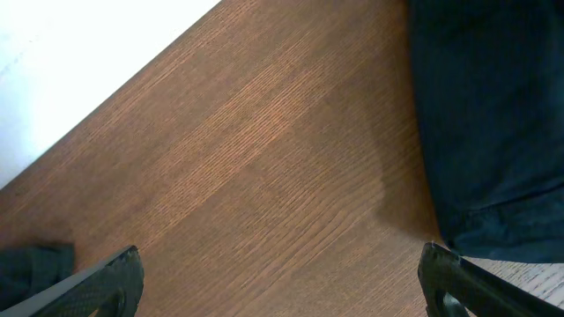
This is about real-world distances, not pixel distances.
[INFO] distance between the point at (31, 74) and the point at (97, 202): 127 millimeters
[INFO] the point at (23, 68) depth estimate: 213 millimeters
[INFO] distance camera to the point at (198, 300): 265 millimeters
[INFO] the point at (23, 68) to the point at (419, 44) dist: 322 millimeters
